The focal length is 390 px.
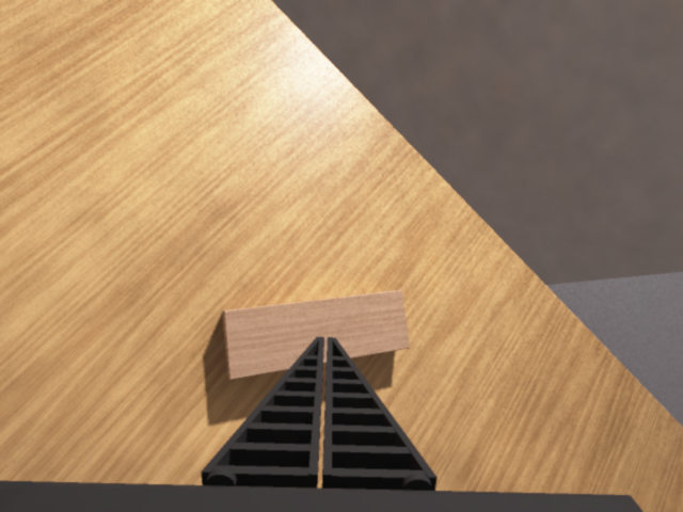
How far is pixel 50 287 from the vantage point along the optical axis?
223 mm

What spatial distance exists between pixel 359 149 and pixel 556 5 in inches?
15.32

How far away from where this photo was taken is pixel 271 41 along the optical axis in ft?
0.960

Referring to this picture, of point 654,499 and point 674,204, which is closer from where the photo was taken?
point 654,499

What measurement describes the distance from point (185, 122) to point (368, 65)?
589mm

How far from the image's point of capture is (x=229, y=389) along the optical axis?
0.246 m

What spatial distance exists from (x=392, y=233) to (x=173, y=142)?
0.168 meters

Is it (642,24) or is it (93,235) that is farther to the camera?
(642,24)

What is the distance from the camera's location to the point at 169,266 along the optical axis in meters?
0.245

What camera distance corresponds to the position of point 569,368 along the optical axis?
341 millimetres

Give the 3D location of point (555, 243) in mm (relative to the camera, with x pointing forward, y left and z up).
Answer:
(797, -440, 25)

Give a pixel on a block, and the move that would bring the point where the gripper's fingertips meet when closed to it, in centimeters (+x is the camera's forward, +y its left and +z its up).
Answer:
(301, 322), offset (11.3, 2.0, -1.2)

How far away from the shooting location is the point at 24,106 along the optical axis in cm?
23.2

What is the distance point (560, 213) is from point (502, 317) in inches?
19.99

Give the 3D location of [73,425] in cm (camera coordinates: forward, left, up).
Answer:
(21.6, 15.0, -9.5)

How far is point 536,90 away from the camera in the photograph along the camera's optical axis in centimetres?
58.2

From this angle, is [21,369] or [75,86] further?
[75,86]

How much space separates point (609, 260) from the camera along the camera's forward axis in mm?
739
